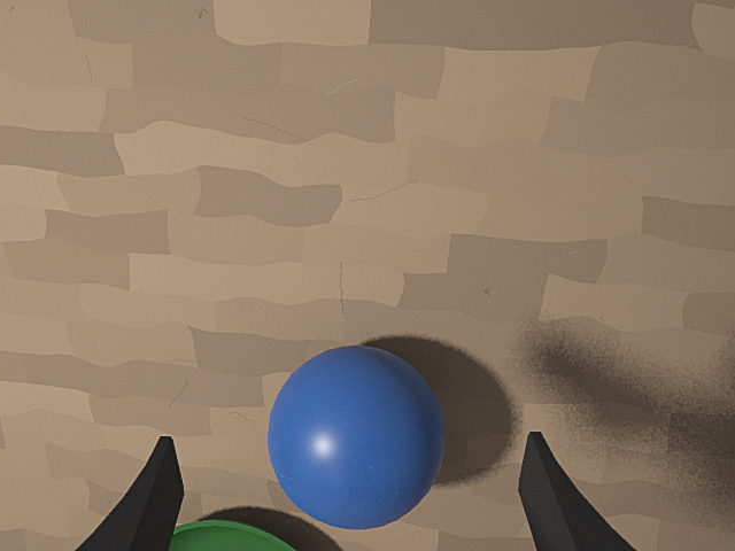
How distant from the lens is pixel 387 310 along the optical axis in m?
0.24

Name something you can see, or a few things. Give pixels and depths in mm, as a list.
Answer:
- ball [356,437]: 184 mm

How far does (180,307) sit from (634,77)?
7.83 inches

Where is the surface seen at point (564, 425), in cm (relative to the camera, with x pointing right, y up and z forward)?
(8.3, -6.3, 24.3)

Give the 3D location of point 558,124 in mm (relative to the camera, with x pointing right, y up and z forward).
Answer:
(70, 55, 211)

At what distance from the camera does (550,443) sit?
0.808 ft

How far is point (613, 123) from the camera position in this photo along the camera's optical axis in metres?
0.21

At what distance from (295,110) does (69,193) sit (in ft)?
0.34

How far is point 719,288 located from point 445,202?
0.11 meters

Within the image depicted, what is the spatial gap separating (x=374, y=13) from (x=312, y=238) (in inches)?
3.44

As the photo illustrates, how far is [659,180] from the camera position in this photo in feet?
0.70

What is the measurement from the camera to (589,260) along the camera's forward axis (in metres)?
0.22

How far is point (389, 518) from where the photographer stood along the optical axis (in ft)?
0.64

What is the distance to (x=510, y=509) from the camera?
0.26 m

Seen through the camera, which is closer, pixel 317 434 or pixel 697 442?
pixel 317 434

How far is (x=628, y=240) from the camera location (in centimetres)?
22.0

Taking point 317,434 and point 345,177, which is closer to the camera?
point 317,434
